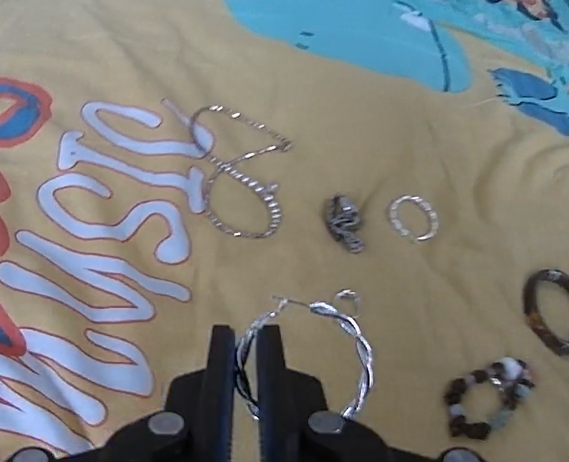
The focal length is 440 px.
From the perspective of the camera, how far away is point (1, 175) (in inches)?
10.21

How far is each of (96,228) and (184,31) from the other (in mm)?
255

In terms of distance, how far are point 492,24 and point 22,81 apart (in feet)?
2.248

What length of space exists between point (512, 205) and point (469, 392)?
187 mm

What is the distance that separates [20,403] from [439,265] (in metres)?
0.281

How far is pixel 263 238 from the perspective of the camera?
289mm

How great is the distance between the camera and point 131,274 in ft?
0.798

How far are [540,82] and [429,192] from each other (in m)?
0.350

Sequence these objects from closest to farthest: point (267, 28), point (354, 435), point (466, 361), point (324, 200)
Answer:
point (354, 435)
point (466, 361)
point (324, 200)
point (267, 28)

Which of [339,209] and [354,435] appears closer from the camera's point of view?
[354,435]

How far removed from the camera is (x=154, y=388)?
0.680 ft

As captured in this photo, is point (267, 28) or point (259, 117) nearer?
point (259, 117)

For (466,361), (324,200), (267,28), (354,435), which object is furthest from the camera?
(267,28)

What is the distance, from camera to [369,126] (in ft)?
1.230

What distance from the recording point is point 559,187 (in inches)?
15.25

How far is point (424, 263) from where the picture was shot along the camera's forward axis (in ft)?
0.994

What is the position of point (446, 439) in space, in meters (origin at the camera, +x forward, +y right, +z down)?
(0.225, 0.097, 0.122)

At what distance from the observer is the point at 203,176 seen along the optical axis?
305 millimetres

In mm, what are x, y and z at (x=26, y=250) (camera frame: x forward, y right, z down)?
(231, -154, 13)

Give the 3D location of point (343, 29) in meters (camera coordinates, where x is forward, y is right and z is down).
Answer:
(0.476, 0.073, -0.236)

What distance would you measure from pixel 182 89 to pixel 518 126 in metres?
0.360

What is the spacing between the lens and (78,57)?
35.2 centimetres
